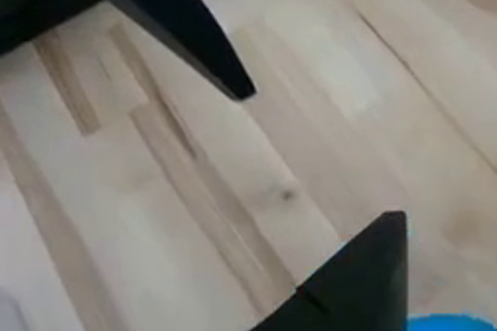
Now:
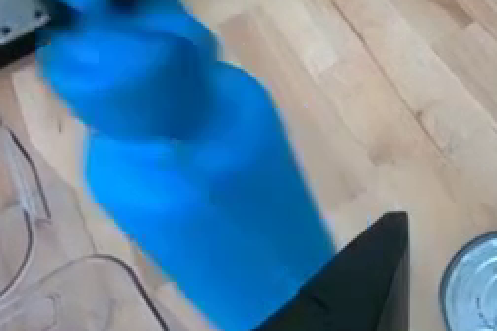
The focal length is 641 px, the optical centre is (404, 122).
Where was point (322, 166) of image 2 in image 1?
hidden
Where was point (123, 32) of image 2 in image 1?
moved
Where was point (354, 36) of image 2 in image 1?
[395, 61]
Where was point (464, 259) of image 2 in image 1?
out of view
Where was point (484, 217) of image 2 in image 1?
out of view
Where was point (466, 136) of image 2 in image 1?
out of view
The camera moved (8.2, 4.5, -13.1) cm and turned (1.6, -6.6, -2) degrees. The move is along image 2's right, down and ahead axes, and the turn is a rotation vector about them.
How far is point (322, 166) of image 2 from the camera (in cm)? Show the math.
In image 1: hidden, so can't triangulate
Estimated depth ≈ 45.9 cm
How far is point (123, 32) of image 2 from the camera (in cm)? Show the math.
In image 1: it moved, so can't triangulate
Estimated depth ≈ 18.4 cm
